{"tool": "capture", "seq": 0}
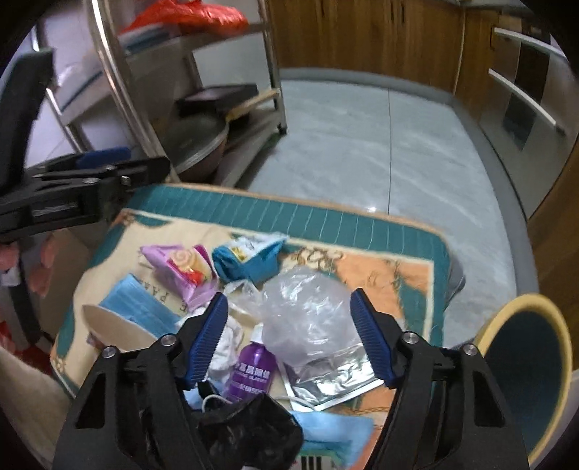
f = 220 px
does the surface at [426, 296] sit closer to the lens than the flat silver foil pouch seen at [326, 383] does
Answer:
No.
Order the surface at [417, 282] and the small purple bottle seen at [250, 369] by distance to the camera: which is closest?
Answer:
The small purple bottle seen at [250, 369].
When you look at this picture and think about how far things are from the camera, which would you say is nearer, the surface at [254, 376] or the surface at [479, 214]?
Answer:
The surface at [254, 376].
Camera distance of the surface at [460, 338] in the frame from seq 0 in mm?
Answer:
347 millimeters.
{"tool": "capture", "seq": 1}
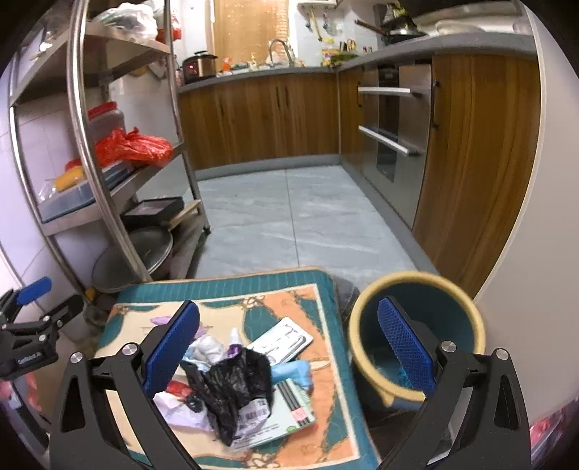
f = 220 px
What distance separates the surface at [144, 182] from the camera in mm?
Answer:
496 millimeters.
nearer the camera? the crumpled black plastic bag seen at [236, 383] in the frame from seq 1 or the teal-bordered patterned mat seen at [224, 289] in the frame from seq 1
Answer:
The crumpled black plastic bag.
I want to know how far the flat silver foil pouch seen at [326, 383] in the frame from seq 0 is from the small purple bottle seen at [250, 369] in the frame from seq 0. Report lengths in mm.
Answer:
64 millimeters.
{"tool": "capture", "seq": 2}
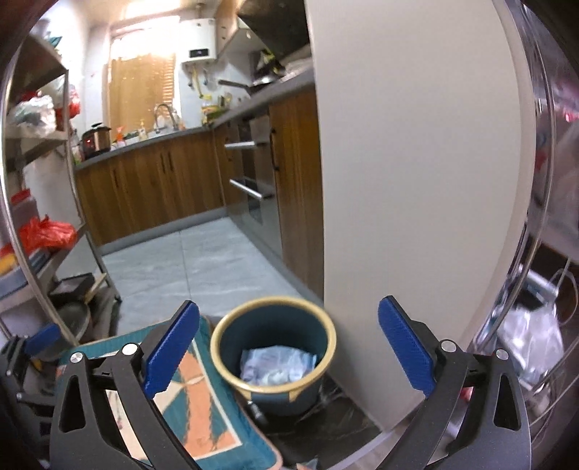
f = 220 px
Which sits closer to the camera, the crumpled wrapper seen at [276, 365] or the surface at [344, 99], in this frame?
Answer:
The surface at [344, 99].
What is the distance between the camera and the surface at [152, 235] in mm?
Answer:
1586 millimeters.
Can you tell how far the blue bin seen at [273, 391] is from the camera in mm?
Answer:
310 millimeters.
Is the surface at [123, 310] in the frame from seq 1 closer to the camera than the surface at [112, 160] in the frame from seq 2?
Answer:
Yes.
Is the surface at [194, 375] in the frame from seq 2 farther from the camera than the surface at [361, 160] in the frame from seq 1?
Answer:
No.
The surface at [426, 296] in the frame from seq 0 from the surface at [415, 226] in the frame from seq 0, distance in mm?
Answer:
91 millimeters.
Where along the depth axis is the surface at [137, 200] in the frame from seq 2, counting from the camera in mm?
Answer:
1427 millimeters.
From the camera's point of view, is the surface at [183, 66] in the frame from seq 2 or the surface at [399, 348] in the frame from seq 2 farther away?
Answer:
The surface at [183, 66] in the frame from seq 2.
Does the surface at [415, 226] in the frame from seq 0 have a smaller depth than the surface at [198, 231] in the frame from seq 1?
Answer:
Yes.
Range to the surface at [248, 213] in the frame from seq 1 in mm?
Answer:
1182 millimeters.
